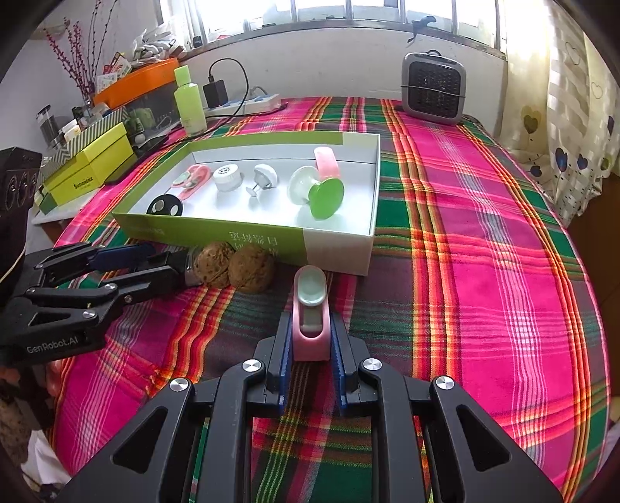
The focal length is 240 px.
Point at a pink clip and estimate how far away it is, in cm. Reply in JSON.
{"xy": [310, 346], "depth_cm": 10.8}
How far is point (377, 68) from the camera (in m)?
0.444
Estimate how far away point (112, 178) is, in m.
0.326
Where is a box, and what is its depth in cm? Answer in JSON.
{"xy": [336, 243], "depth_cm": 12.9}
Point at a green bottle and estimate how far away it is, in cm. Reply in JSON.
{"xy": [188, 93], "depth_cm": 32.8}
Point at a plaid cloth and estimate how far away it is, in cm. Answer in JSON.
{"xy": [476, 290], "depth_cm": 12.8}
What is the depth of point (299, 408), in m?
0.101
